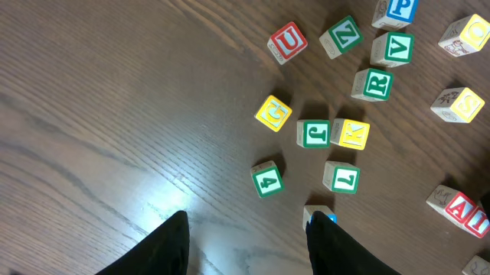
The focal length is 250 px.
Give the lateral move that would center the gripper on the yellow block at (274, 111). (in mm) -> 30 millimeters to the right
How much reach is still needed along the approach axis to get level with the yellow block at (274, 111)? (in mm) -> 182 millimeters
